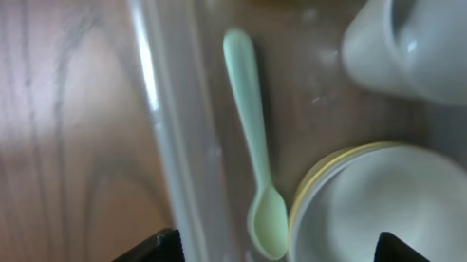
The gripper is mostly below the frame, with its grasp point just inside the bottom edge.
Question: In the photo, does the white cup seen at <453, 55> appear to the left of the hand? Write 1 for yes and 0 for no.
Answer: 0

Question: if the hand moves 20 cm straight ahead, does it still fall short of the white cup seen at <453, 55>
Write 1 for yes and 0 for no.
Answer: 0

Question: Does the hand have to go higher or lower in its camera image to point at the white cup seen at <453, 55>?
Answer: up

